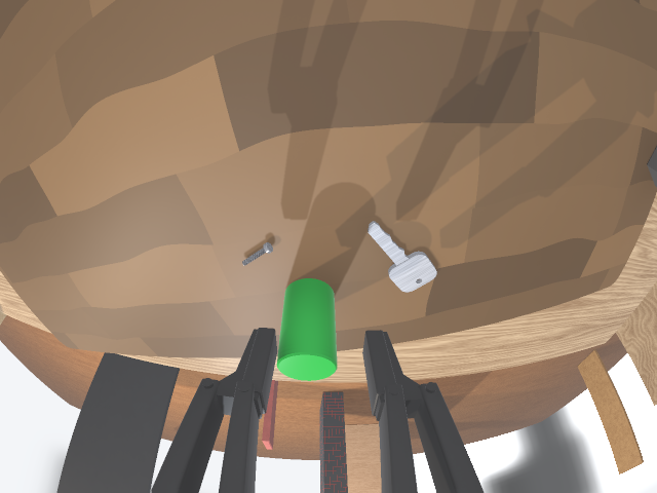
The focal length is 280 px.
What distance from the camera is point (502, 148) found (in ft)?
0.379

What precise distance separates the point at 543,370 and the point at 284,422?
2333 millimetres

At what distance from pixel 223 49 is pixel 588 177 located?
0.210 metres

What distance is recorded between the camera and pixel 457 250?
15.4cm

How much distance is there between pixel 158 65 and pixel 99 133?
0.166 feet

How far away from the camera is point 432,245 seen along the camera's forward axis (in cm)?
15.2

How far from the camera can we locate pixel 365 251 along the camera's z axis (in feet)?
0.502

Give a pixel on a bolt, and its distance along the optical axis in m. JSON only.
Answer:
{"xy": [259, 253], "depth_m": 0.147}

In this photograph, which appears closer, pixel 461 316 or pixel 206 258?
pixel 206 258

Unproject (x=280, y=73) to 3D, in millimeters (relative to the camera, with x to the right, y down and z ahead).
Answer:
(-19, -69, 97)

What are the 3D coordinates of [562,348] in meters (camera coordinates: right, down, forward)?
(0.303, 0.132, 0.263)

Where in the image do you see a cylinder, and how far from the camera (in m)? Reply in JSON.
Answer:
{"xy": [308, 331], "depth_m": 0.134}

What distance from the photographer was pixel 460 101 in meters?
0.103

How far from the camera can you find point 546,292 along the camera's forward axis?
0.603 ft

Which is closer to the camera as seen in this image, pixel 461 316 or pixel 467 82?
pixel 467 82

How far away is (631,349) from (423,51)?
58.8 cm

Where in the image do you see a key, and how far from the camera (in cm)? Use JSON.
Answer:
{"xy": [403, 263], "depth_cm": 15.5}

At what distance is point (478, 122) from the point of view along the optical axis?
0.109 meters

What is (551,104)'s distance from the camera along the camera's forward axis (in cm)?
9.8
